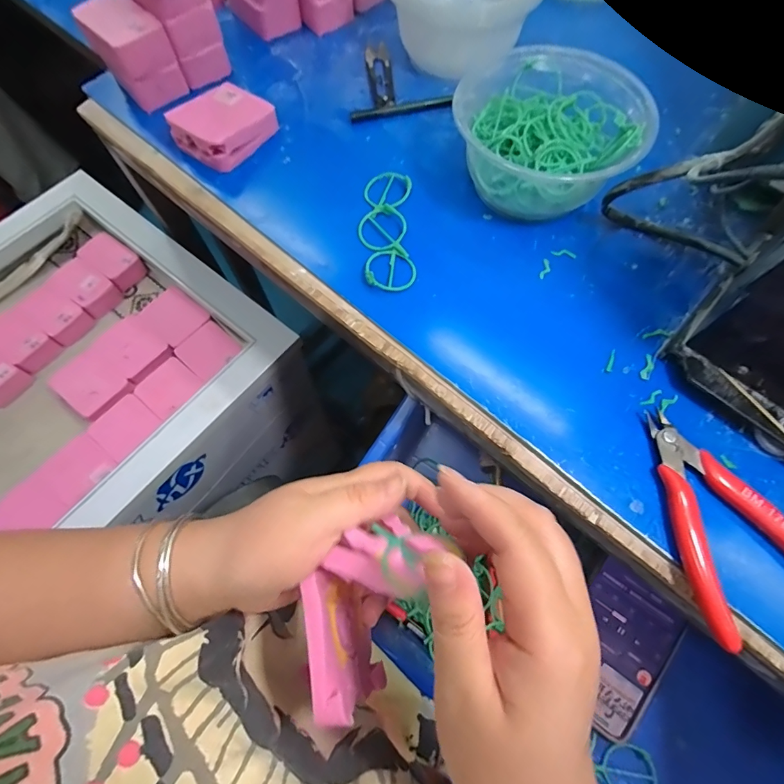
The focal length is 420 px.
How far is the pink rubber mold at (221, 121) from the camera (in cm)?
35.1
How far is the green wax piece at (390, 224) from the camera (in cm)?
31.7
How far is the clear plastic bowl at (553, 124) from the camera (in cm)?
31.7
